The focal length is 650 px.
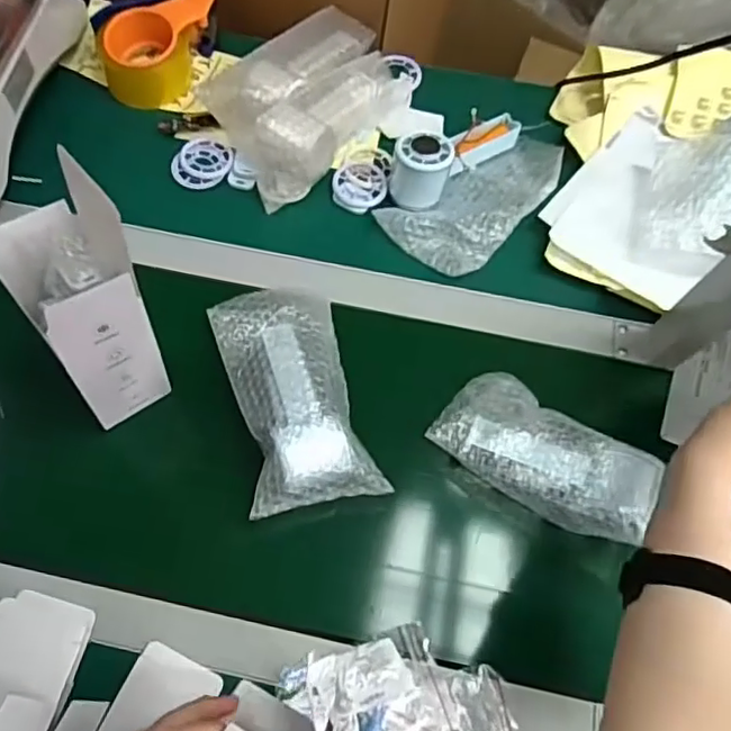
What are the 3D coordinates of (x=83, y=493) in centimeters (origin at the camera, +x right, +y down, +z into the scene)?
(-30.3, 13.7, 65.7)

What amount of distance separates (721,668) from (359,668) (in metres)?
0.244

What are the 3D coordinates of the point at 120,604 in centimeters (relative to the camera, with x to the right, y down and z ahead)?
(-23.7, 23.2, 59.0)

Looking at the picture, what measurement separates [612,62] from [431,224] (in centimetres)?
27.5

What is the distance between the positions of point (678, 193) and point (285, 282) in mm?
381

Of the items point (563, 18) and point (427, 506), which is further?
point (563, 18)

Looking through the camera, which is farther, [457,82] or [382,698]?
[457,82]

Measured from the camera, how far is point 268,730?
0.419m

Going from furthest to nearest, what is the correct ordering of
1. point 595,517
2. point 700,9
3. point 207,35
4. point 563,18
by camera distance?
point 563,18
point 700,9
point 207,35
point 595,517

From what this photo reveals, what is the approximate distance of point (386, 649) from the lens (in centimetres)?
49.6

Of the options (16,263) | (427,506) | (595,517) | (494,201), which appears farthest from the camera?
(427,506)

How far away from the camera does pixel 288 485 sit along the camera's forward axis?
0.508m

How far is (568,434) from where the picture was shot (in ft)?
1.804

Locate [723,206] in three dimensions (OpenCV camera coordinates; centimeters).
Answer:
(32.4, -14.3, 64.2)

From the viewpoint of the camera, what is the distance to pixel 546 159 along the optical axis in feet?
2.341

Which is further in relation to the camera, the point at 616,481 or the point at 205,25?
the point at 205,25

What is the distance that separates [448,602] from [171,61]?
1.019 metres

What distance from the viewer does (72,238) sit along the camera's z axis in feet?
1.460

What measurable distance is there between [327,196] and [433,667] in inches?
18.36

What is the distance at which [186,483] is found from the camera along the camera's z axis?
74.2 centimetres

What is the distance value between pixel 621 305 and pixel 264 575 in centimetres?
50.5

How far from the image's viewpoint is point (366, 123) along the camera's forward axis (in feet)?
2.395

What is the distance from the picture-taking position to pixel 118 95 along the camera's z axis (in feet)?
2.359
